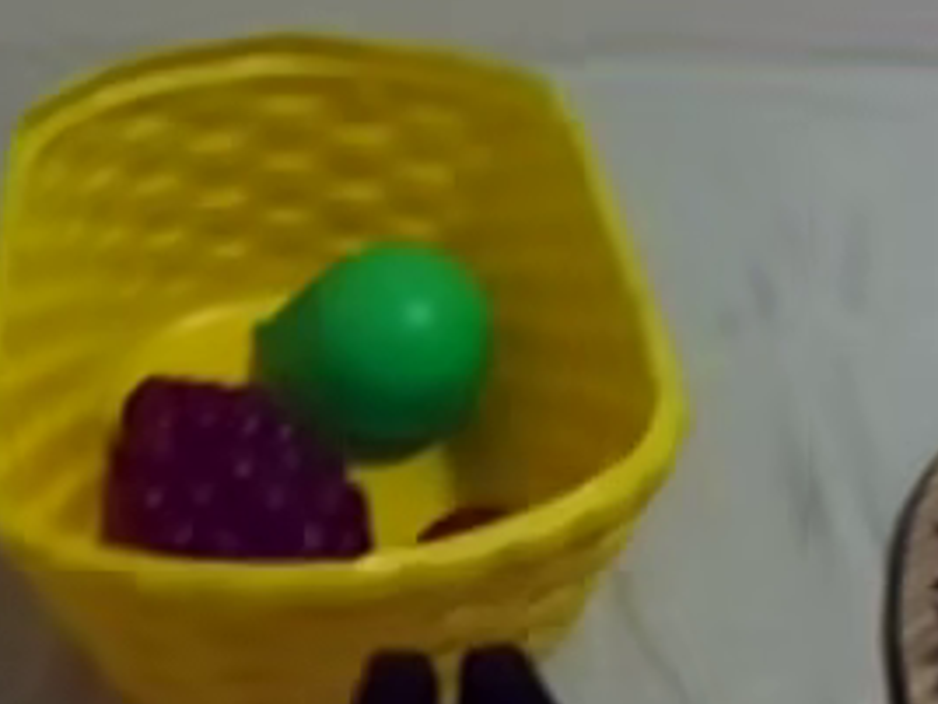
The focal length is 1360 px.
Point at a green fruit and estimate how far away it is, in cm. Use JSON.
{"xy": [372, 352], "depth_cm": 45.4}
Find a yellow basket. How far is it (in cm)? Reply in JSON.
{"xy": [215, 166], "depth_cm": 50.4}
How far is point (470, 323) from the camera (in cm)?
46.8
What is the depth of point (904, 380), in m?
0.508
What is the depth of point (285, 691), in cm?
35.1
